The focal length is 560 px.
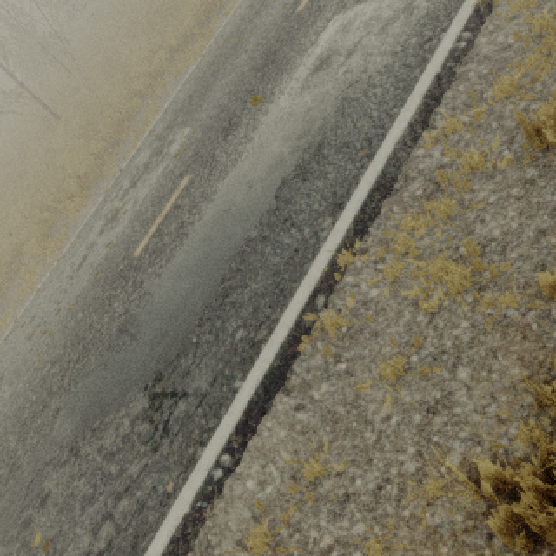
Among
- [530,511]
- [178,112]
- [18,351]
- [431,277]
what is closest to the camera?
[530,511]

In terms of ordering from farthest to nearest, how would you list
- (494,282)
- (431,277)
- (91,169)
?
(91,169) → (431,277) → (494,282)

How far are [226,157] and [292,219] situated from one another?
2388 mm

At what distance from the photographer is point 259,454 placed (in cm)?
455

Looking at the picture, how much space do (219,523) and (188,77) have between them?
10.1m

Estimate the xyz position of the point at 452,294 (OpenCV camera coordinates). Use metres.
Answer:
(1.28, 0.14, 4.28)

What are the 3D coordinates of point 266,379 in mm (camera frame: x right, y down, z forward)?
(-118, 912, 4905)

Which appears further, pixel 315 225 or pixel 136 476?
pixel 315 225

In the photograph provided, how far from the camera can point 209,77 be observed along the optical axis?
35.6 ft

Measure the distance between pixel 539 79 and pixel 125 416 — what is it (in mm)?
5101

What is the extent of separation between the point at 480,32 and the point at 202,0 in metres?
11.2

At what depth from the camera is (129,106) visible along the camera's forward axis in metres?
14.1

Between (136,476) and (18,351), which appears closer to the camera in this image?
(136,476)

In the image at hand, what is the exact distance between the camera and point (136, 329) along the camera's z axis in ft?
22.0

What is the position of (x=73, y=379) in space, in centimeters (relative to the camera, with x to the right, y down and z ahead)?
(-268, 133, 698)

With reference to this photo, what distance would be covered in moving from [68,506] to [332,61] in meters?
6.31

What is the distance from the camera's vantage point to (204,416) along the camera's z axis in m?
5.06

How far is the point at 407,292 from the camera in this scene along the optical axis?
4.56 metres

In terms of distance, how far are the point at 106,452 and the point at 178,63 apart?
36.7ft

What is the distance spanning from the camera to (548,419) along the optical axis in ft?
11.0

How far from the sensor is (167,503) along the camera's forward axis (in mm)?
4695

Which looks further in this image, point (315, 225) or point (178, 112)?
point (178, 112)

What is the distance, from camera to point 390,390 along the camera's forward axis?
416 cm
